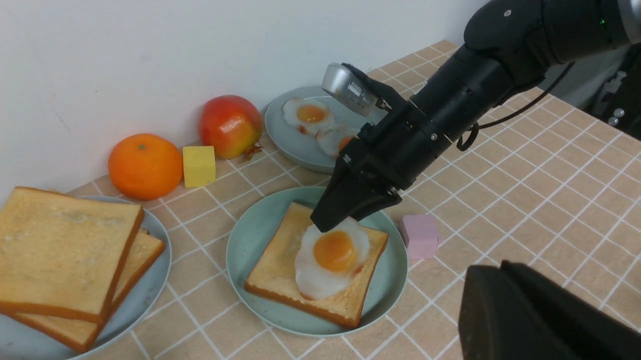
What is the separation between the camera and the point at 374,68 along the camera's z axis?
2.574 feet

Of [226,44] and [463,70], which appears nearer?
[463,70]

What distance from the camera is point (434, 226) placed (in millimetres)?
490

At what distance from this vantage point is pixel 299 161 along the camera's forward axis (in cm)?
57.9

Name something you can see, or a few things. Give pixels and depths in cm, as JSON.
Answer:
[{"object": "plate", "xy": [251, 240], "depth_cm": 49.2}]

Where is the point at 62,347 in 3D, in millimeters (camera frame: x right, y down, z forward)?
(-221, 138, 385)

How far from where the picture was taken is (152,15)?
46.6 cm

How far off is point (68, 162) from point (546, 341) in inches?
20.77

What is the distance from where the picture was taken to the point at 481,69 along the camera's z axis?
0.36m

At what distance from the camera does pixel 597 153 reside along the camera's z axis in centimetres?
67.3

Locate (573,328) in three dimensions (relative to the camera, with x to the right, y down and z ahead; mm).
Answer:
(49, 28, 89)

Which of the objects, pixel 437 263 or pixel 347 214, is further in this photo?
pixel 437 263

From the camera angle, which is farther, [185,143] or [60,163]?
[185,143]

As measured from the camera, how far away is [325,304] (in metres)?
0.43

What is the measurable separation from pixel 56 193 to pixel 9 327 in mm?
125

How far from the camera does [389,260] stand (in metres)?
0.49

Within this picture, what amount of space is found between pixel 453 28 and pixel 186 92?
0.57 meters

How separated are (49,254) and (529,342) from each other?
0.42 meters
